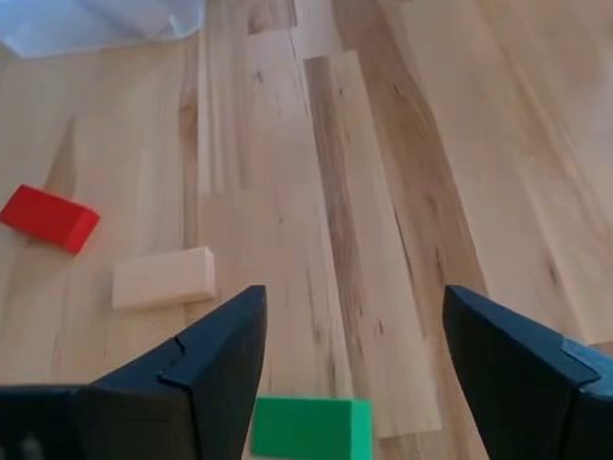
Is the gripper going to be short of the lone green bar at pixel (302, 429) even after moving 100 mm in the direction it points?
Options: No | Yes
No
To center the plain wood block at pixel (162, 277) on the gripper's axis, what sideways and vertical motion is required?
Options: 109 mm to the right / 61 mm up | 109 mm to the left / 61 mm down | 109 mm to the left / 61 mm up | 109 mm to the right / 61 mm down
109 mm to the left / 61 mm down
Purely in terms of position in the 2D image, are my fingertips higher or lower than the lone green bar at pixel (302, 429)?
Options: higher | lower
higher
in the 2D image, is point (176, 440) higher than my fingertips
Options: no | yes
no
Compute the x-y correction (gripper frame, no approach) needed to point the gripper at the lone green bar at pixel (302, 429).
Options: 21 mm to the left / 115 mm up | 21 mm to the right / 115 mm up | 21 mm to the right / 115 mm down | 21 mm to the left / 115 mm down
21 mm to the left / 115 mm down
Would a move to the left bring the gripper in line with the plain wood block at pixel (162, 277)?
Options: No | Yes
Yes
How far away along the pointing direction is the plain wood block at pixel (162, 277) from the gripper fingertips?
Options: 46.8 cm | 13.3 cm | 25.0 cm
13.3 cm
